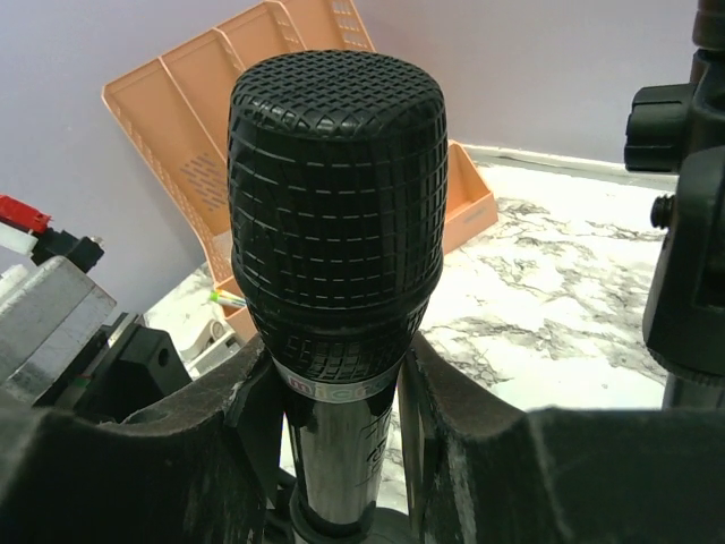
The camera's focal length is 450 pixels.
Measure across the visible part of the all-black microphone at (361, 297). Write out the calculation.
Physical size ≈ 3.7 cm
Edge pixels: (246, 297), (428, 297)
Size in pixels = 428 − 246 = 182 px
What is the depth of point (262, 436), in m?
0.09
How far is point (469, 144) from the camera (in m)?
0.64
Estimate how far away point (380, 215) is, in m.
0.07
